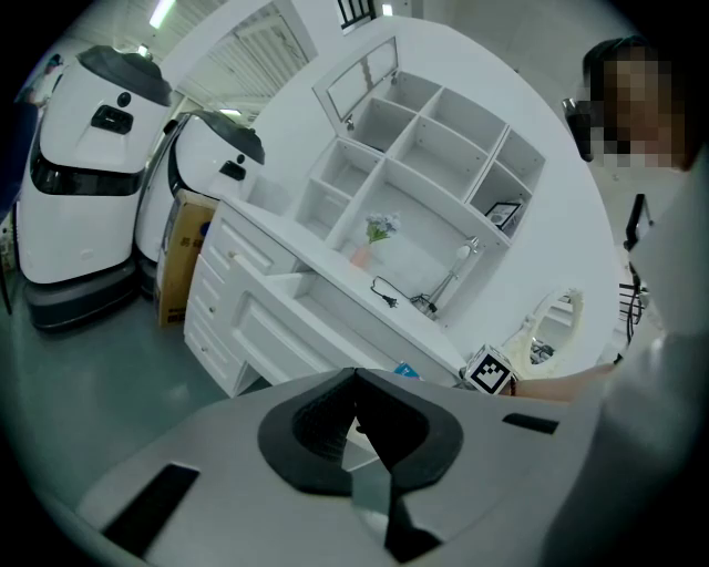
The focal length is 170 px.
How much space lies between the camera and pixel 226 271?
46.5 centimetres

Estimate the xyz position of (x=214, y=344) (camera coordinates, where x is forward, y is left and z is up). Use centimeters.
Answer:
(52.5, 54.4, -23.8)

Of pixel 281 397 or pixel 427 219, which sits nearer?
pixel 281 397

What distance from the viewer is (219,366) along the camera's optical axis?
0.534 metres

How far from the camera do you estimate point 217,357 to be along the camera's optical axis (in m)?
0.530

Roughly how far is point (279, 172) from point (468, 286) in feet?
4.655

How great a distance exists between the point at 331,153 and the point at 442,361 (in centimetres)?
99.0

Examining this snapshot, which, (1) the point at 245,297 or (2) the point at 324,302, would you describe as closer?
(1) the point at 245,297

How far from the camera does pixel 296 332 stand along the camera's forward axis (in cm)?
20.7

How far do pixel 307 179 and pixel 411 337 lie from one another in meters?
0.824

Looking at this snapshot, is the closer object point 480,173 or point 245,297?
point 245,297

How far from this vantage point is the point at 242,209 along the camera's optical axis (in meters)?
0.419

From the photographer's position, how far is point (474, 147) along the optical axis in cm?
55.5

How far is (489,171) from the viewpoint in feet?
2.000

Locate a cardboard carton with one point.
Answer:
(183, 260)

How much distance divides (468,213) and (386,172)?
453mm

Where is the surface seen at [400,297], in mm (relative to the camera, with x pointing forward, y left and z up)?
(790, -229, -63)

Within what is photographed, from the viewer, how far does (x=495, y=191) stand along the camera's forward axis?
686 millimetres
